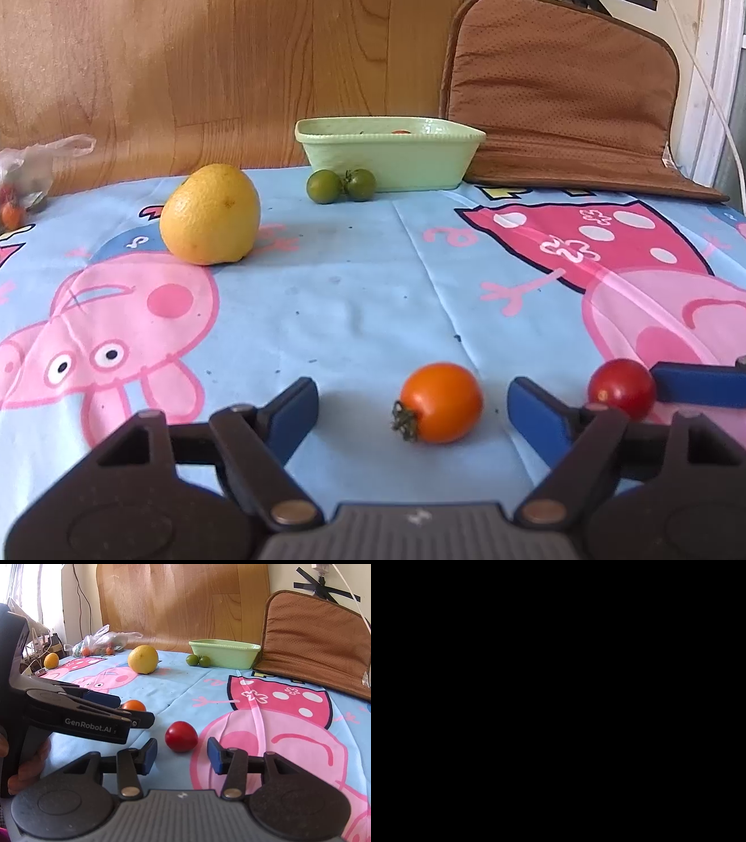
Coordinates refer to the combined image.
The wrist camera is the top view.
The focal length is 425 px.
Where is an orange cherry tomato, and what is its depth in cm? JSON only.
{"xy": [441, 403], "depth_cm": 13.9}
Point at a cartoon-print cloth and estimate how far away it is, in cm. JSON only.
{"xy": [351, 294], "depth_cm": 22.3}
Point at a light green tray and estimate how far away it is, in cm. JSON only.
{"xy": [391, 158], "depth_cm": 34.5}
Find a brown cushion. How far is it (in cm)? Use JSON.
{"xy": [565, 95], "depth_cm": 49.5}
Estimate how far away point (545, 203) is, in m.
0.36
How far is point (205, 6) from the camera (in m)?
0.35
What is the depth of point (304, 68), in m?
0.43
